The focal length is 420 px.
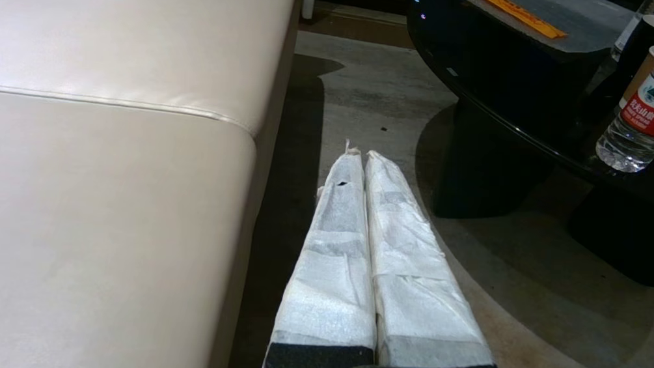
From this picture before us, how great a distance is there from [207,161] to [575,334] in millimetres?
845

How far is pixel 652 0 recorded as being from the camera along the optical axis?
760 mm

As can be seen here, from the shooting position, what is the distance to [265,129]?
1.924 ft

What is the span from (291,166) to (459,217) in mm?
451

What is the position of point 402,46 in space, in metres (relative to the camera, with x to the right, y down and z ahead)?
(0.308, -0.562, 1.735)

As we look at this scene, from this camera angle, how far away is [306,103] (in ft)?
4.36

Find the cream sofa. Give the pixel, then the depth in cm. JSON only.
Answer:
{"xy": [82, 142], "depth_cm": 44.8}

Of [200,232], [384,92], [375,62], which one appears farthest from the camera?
[375,62]

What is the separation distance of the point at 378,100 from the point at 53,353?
4.112 ft

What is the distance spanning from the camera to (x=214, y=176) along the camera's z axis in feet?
1.47

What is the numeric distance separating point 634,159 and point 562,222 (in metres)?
0.64

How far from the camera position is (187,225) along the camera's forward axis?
389 millimetres

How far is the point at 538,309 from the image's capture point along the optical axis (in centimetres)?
91.1

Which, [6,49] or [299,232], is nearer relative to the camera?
[6,49]

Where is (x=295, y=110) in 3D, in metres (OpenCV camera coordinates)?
(-0.099, -0.224, 1.296)

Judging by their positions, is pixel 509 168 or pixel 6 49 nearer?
pixel 6 49

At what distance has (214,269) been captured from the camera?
36.3cm

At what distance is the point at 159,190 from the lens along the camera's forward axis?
41.4 centimetres
